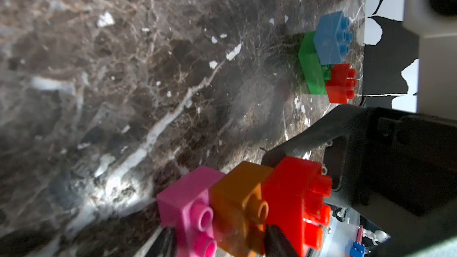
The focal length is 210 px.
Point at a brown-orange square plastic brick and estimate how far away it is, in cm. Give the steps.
Position in the image: (239, 208)
Edges: (212, 209), (267, 215)
Size in the image = √((267 - 212)² + (215 - 209)²) = 55 px
Actual size ≈ 2.5 cm
Depth = focal length × actual size / size in the image = 210 × 2.5 / 55 = 9.5 cm
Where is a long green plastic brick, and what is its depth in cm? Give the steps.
Position in the image: (317, 73)
Edges: (305, 33), (326, 94)
Size in the image = √((326 - 305)² + (94 - 33)²) = 65 px
Actual size ≈ 7.0 cm
Depth = focal length × actual size / size in the image = 210 × 7.0 / 65 = 22.6 cm
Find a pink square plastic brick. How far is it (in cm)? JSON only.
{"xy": [186, 213], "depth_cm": 8.9}
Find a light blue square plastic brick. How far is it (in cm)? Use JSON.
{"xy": [334, 37], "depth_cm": 18.3}
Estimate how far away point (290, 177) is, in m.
0.100
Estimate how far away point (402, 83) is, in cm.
58.2
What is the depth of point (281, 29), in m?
0.185
